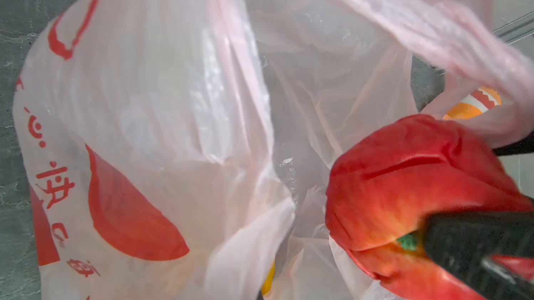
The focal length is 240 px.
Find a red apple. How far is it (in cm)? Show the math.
Pixel: (415, 208)
Edges: (386, 289), (462, 126)
Apparent size = √((462 − 386)² + (289 − 126)²) = 180 px
Actual size ≈ 6.5 cm
Distance from the camera = focal length × actual size / apparent size = 240 × 6.5 / 180 = 8.7 cm
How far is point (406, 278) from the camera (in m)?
0.090
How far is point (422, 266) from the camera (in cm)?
8.6
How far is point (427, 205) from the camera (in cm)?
7.8
